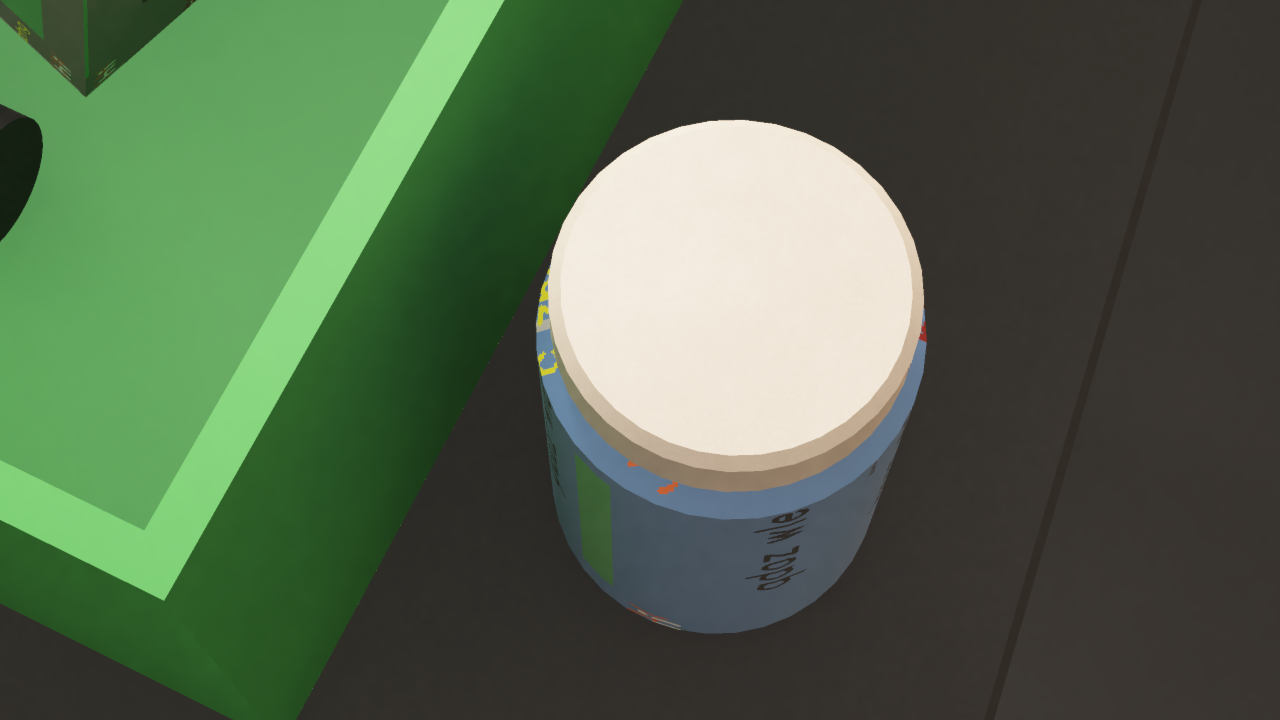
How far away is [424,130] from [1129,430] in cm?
89.5

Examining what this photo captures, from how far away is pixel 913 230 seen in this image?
0.482m

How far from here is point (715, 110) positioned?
0.491m

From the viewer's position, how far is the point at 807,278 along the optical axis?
36.1cm

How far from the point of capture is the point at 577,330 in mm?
358

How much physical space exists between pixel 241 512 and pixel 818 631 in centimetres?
14.3

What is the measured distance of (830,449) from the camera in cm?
35.5

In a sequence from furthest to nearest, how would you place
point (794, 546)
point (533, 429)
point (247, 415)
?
point (533, 429)
point (794, 546)
point (247, 415)

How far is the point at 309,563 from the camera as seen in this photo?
0.405m

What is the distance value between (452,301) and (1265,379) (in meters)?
0.870

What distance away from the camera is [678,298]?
0.360 metres

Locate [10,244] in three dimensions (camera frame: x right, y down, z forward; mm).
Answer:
(-129, -24, 477)

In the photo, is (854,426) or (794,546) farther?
(794,546)

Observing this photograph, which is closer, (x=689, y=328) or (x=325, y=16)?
(x=689, y=328)

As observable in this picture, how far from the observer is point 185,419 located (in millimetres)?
465

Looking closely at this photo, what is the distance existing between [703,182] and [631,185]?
11 millimetres

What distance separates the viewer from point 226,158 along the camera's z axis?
484 millimetres

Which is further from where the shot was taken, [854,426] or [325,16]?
[325,16]

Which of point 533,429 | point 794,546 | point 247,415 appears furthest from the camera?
point 533,429

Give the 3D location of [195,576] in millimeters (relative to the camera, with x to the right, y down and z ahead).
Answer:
(-65, 32, 343)

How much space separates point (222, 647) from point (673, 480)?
0.078 meters

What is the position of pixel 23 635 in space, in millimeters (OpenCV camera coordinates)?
(-120, 53, 454)
